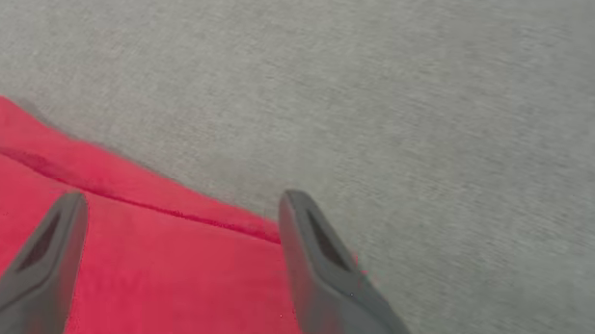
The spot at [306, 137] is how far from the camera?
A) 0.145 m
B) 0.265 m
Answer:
B)
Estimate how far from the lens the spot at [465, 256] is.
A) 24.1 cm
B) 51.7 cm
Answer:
A)
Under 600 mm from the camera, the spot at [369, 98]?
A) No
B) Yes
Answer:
B)
